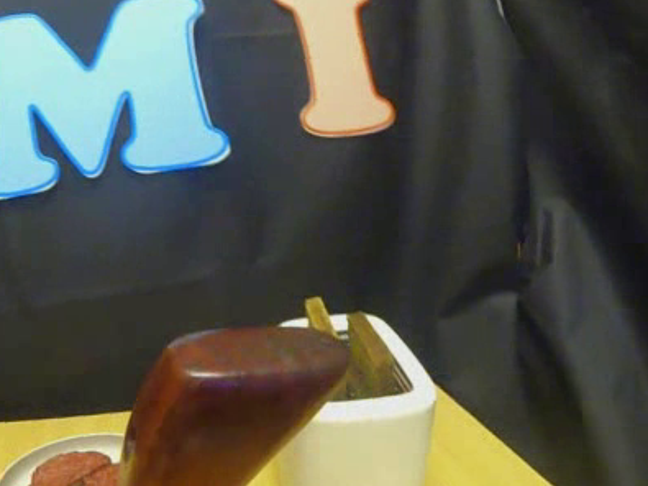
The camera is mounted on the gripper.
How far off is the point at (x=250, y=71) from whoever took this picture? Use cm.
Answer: Looks like 78.3 centimeters.
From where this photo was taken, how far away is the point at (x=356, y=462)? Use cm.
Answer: Roughly 40.0 centimeters from the viewpoint.
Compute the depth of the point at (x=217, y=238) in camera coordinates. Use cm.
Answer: 78.8 centimeters, roughly.
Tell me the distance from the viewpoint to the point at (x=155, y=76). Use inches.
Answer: The point at (x=155, y=76) sits about 28.3 inches away.
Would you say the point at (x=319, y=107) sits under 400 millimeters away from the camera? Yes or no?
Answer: No
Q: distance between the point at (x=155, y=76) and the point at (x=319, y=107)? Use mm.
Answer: Around 264 millimeters, point to point.
